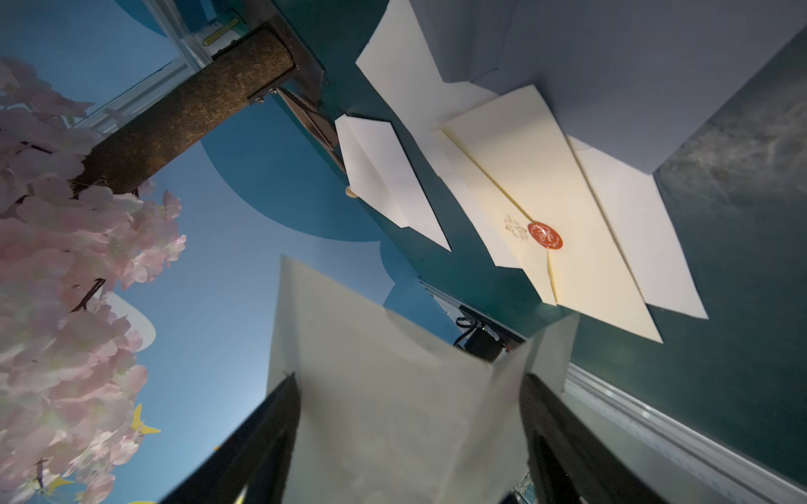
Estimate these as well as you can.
(1) Would you say the red seal is left or right of the gripper?
Solution: Right
(2) If the hand keeps moving straight where it points, how far until the fingertips are level with the red seal? Roughly is fine. Spell it out.
Solution: Fifteen centimetres
(3) Give me the side offset to the cream envelope seen at (x=508, y=135), measured from the fingertips. Roughly is fine. Spell it out.
Solution: Seven centimetres to the right
(4) How deep is the cream envelope seen at (x=508, y=135) relative to the fingertips, in the gripper's pointing direction? Roughly is fine. Spell it out.
Solution: Thirteen centimetres
